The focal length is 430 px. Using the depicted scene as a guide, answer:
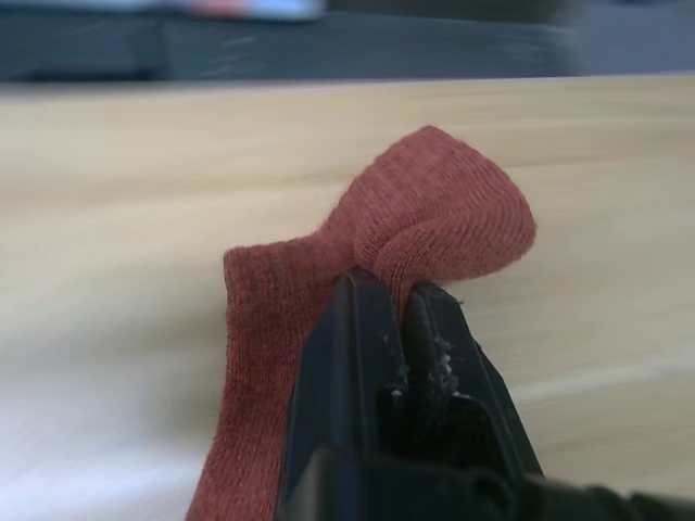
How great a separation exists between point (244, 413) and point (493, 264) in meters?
0.063

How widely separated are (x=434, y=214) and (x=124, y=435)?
85mm

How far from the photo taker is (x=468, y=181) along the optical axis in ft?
0.329

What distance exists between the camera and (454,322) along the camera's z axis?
0.074 meters

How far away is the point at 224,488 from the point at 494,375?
0.180ft

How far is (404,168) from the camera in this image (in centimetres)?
10.6

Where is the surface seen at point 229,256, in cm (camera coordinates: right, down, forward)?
(-2.7, 0.0, 9.8)

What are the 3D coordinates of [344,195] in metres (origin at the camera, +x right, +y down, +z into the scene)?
(-0.001, -0.016, 0.112)

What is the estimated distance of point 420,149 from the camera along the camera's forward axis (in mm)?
108

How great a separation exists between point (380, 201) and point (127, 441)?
78 millimetres

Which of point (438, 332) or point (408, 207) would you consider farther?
point (408, 207)

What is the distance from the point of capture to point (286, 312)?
96 millimetres

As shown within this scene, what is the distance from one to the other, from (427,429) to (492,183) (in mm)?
60

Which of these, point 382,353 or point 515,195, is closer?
point 382,353

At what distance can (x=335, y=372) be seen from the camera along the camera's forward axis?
0.212 ft

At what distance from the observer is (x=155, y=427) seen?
9.6 centimetres

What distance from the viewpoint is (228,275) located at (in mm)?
96

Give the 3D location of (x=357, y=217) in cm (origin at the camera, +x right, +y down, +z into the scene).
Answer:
(0.3, -1.0, 10.4)

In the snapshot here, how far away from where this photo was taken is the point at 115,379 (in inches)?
3.86

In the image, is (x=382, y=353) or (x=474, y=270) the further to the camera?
(x=474, y=270)
